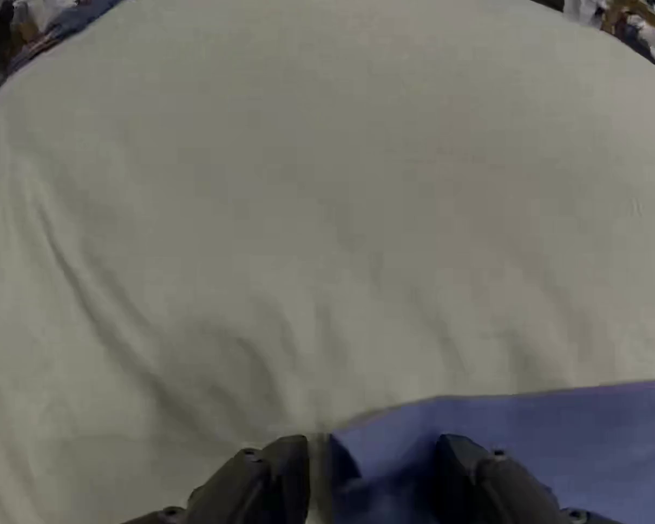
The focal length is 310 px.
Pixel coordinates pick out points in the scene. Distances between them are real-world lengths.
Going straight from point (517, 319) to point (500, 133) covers 4.7 in.
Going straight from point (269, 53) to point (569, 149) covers 8.9 in.
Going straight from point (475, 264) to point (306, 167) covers 3.6 in.
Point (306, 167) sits 5.9 in from the camera.
